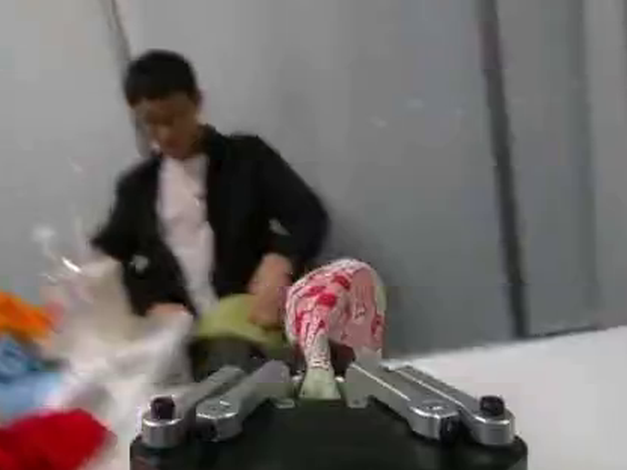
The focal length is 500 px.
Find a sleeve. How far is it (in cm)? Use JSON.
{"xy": [296, 207], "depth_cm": 109.1}
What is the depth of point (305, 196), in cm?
110.6
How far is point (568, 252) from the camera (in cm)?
179.1
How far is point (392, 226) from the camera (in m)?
1.831
